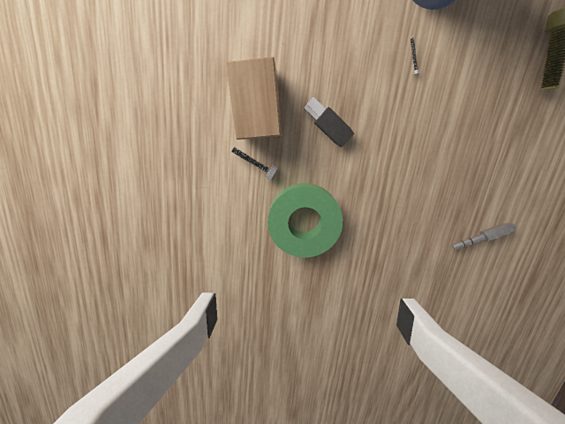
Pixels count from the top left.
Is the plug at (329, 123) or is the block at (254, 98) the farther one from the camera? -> The plug
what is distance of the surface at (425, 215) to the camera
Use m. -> 0.245 m
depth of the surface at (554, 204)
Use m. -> 0.238 m
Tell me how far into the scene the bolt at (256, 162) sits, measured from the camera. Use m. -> 0.226 m
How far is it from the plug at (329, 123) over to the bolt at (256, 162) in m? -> 0.073 m
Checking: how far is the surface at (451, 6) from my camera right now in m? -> 0.195 m
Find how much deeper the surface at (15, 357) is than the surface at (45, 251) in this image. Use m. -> 0.046 m
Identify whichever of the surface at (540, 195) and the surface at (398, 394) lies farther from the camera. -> The surface at (398, 394)
